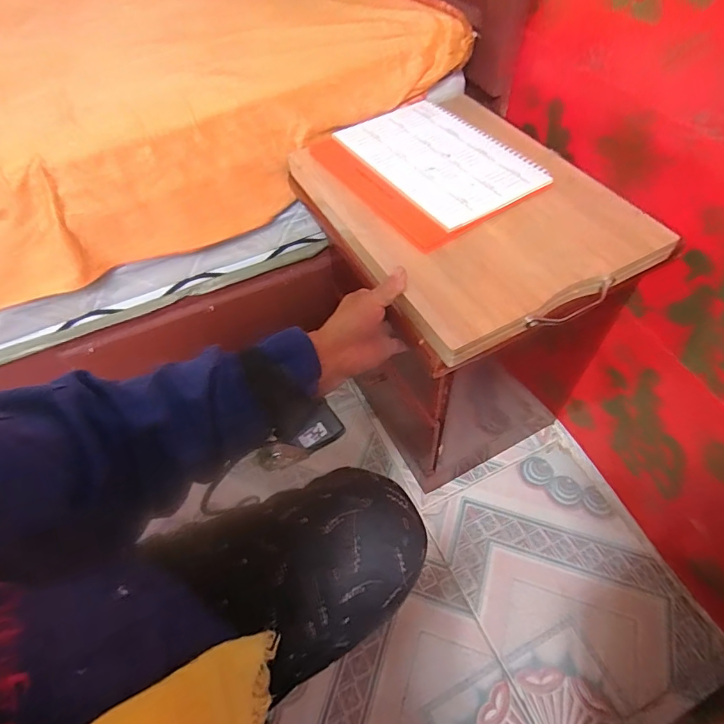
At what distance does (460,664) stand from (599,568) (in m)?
0.287

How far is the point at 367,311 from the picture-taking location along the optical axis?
1.466 ft

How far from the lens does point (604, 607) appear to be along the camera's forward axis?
75.7 centimetres

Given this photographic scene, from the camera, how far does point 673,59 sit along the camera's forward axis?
49.2 cm

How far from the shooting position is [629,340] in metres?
0.669

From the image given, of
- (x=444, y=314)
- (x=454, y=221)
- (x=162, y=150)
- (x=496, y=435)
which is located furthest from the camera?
(x=496, y=435)

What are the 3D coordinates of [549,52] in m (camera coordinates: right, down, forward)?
(0.254, -0.420, 0.621)

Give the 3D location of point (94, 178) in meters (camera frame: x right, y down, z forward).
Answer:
(-0.333, -0.228, 0.569)

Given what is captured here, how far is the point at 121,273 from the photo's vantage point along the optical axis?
68.1 cm

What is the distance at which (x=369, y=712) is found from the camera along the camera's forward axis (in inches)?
27.39

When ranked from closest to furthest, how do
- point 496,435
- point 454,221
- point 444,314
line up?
1. point 444,314
2. point 454,221
3. point 496,435

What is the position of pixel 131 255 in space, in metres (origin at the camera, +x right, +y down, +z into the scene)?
(-0.329, -0.152, 0.654)

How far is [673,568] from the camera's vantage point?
0.760m

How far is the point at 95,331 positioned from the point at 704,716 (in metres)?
1.035

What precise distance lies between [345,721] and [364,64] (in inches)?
37.82

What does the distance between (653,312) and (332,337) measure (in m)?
0.454

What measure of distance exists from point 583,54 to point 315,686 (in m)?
0.988

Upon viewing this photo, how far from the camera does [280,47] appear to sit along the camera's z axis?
2.268 feet

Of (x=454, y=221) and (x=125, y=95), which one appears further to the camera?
(x=125, y=95)

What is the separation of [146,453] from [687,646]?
87.3cm

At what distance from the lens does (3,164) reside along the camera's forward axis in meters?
0.545

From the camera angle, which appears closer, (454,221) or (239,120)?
(454,221)

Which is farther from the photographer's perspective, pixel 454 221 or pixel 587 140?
pixel 587 140
